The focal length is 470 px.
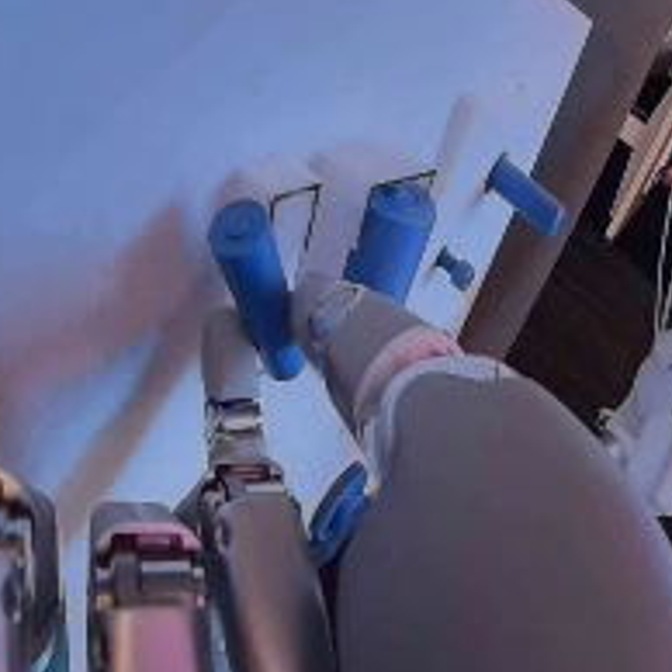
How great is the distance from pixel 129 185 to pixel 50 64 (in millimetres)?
28

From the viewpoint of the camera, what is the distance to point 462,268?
235mm

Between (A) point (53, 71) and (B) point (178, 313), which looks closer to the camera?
(A) point (53, 71)

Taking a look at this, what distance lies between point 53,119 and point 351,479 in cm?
30.6

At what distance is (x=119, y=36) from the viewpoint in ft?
0.254

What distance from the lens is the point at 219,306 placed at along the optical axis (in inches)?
5.40

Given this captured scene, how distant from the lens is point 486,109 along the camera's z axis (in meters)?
0.204

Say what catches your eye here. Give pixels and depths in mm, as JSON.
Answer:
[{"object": "cylinder", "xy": [251, 278], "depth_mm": 112}]

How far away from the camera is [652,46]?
48.3 cm

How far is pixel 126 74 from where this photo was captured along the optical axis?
8.2 centimetres

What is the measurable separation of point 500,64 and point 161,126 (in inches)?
6.39

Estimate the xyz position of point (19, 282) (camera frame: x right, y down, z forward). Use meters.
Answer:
(-0.063, -0.011, 0.082)

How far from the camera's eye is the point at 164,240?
110 mm

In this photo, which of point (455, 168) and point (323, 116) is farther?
point (455, 168)

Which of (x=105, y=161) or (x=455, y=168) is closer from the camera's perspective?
(x=105, y=161)

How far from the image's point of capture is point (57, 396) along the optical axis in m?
0.102

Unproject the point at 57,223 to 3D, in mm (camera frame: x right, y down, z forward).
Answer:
(-55, -20, 84)

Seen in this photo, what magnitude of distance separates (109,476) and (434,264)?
6.94 inches
